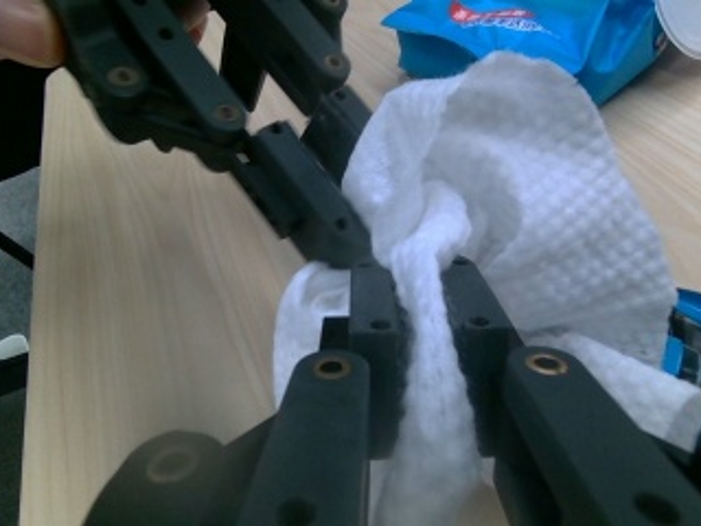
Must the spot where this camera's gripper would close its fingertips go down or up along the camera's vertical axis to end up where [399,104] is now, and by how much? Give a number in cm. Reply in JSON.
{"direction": "up", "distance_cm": 3.9}

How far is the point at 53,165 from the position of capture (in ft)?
0.996

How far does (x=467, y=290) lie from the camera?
0.081 meters

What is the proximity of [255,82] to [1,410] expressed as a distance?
0.269 m

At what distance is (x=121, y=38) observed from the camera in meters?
0.107

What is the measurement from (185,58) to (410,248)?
0.068m

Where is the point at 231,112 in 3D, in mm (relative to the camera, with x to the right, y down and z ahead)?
(-27, -34, 109)

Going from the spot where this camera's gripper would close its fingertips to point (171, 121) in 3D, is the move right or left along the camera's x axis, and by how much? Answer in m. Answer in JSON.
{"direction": "left", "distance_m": 0.053}

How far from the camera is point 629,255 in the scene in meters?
0.086

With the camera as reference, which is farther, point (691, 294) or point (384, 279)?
point (691, 294)

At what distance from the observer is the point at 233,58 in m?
0.147

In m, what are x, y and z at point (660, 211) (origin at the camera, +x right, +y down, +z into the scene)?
(0.125, -0.021, 0.186)

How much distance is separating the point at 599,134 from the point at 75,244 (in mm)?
246

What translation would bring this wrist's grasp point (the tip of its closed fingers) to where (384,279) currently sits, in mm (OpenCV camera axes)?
(-7, -3, -26)

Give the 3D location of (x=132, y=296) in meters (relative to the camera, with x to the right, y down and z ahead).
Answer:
(-0.096, 0.015, 0.214)

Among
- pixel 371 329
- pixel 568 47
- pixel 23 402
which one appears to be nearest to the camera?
pixel 371 329

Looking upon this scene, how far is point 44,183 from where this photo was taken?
29.1 centimetres

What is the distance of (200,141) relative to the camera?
111 millimetres

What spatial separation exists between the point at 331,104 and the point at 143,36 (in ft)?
0.152

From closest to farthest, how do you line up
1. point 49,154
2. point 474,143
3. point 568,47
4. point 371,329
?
point 371,329 → point 474,143 → point 568,47 → point 49,154

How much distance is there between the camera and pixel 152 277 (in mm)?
220

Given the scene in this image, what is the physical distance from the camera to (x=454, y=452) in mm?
70

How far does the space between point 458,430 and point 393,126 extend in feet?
0.206

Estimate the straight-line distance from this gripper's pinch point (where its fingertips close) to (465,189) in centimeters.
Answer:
2.9

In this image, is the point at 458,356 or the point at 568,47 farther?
the point at 568,47

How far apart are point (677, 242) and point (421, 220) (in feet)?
0.444

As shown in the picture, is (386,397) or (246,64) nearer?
(386,397)
